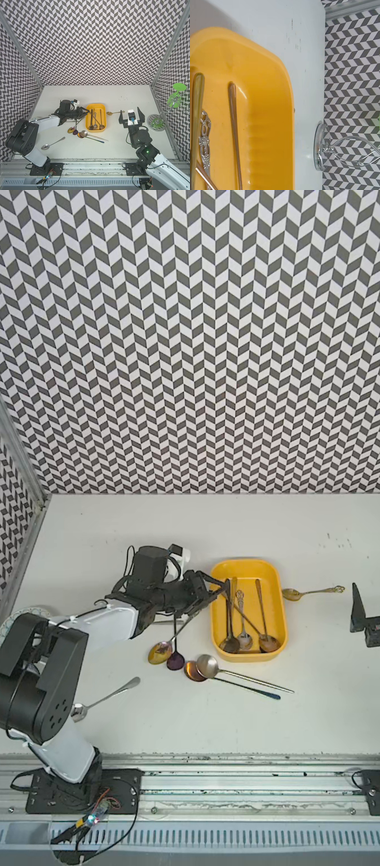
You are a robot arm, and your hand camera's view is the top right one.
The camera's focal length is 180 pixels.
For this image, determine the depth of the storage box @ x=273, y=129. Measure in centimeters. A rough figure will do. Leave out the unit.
24
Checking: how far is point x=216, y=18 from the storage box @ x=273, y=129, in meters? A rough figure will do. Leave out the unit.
0.15
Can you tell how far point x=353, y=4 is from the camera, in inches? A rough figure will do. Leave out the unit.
29
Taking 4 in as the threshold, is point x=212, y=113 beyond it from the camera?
Yes
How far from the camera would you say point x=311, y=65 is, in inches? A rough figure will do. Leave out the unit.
25
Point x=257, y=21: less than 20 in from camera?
Yes
